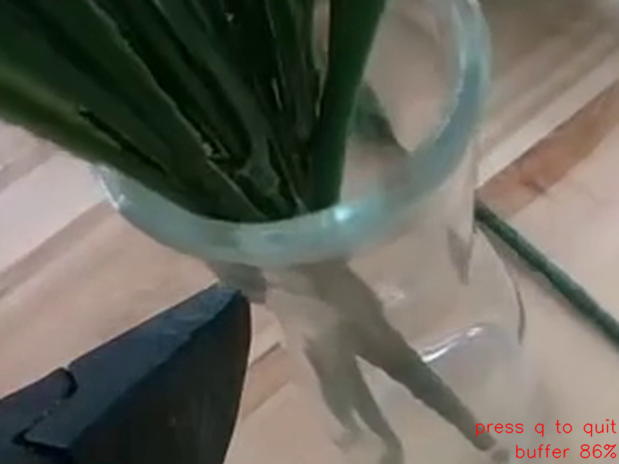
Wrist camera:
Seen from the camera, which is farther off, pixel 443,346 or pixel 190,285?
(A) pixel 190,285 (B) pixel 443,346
A
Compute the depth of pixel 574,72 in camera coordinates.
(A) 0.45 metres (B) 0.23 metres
B
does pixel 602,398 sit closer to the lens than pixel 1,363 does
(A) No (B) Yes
B
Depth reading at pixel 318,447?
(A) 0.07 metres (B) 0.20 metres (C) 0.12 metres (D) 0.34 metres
B
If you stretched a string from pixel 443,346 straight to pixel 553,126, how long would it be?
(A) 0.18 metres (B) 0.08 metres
B
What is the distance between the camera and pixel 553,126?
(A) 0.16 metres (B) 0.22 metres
B
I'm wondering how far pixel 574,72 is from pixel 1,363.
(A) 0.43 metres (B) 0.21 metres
B
